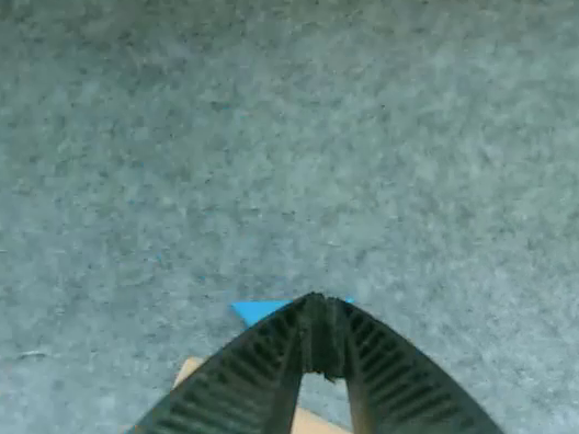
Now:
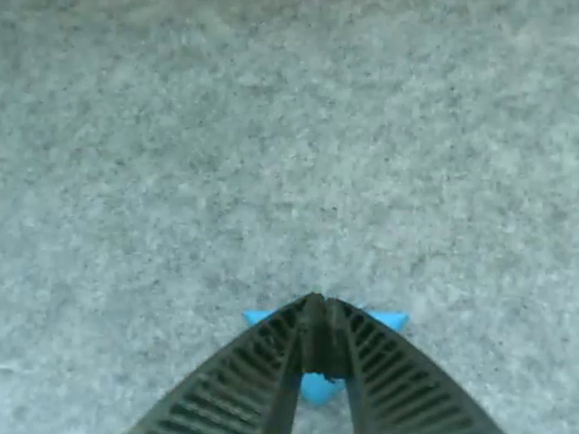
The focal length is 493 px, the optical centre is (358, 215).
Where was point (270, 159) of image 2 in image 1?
[235, 170]
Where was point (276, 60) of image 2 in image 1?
[231, 77]
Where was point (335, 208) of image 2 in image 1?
[293, 212]
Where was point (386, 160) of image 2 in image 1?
[331, 170]
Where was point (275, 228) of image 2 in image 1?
[246, 230]
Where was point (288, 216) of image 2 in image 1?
[256, 219]
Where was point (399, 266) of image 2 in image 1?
[345, 257]
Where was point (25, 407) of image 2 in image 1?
[61, 381]
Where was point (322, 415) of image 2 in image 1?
hidden
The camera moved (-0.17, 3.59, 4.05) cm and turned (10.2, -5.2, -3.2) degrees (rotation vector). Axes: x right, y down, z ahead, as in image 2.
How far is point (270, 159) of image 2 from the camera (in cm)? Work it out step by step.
Same point in image 1: (235, 170)
Lens distortion: small
Without the rotation = (235, 170) rotated by (-10.2, 5.2, 3.2) degrees = (282, 253)
Shift in y = 253 - 159 = 94 px
Pixels from centre = 253 - 215 = 38 px
Depth = (focal length * move down - pixels from centre * move ahead) / shift = (493 * 3.59 - 38 * 4.05) / 94 = (1769.87 - 153.9) / 94 = 1615.97 / 94 = 17.2 cm
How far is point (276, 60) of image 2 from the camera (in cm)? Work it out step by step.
Same point in image 1: (231, 77)
Lens distortion: small
Without the rotation = (231, 77) rotated by (-10.2, 5.2, 3.2) degrees = (286, 164)
Shift in y = 164 - 60 = 104 px
Pixels from centre = 164 - 215 = -51 px
Depth = (focal length * move down - pixels from centre * move ahead) / shift = (493 * 3.59 - (-51) * 4.05) / 104 = (1769.87 - (-206.55)) / 104 = 1976.42 / 104 = 19.0 cm
